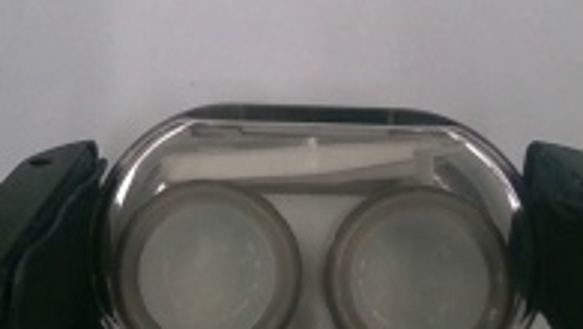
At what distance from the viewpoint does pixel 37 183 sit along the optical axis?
0.252ft

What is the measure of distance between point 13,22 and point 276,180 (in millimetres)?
64

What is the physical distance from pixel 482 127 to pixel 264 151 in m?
0.049

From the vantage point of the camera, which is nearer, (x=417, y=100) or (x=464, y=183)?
(x=464, y=183)

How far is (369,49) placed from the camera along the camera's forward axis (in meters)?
0.116

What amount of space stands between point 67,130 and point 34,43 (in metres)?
0.017

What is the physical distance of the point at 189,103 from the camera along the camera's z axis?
11.3cm

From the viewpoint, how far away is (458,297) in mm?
78

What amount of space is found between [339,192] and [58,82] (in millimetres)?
59

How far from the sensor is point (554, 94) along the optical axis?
11.6cm

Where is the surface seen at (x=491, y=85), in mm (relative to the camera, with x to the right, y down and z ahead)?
(35, -14, 116)

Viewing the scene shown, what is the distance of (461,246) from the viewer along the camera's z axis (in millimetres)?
79

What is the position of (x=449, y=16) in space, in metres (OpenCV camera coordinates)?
(0.028, -0.027, 0.117)

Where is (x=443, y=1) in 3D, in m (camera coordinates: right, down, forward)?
(0.027, -0.029, 0.118)

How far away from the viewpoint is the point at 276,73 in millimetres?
114

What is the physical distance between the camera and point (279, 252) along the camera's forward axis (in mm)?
77

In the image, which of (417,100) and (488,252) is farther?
(417,100)

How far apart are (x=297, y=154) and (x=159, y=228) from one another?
0.064 ft

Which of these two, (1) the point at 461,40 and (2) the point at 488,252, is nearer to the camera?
(2) the point at 488,252

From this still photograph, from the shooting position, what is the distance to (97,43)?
114mm
